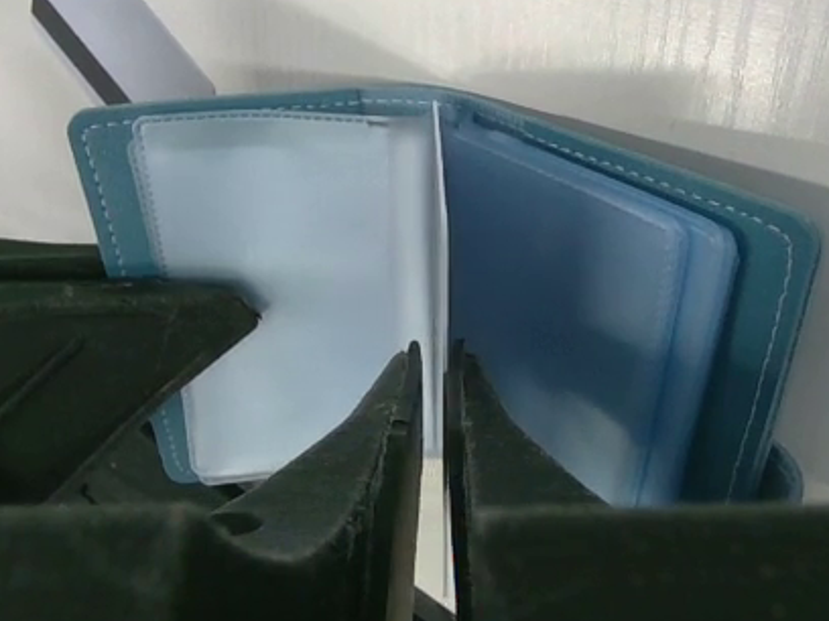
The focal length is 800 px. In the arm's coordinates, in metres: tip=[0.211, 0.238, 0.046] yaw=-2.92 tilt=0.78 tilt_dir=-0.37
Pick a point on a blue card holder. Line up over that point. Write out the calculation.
Blue card holder: at (732, 463)
Going straight down, the gripper lands at: (489, 335)
Offset right in the picture ≈ 0.051 m
Offset up in the picture ≈ -0.005 m
Picture right, in the arm's axes = (cos(yaw), sin(yaw)) = (cos(-2.92), sin(-2.92)) = (-0.976, -0.220)
Picture up, in the arm's axes = (-sin(yaw), cos(yaw)) = (0.220, -0.976)
Move = offset right × picture right + offset up × picture up = 0.051 × (-0.976, -0.220) + (-0.005) × (0.220, -0.976) = (-0.051, -0.006) m
Target = tip + move = (0.211, 0.238) + (-0.051, -0.006) = (0.160, 0.232) m
Distance to move = √((-0.051)² + (-0.006)²) = 0.051 m
Lined up before the move (within 0.02 m)? 0.051 ≥ 0.02, so no
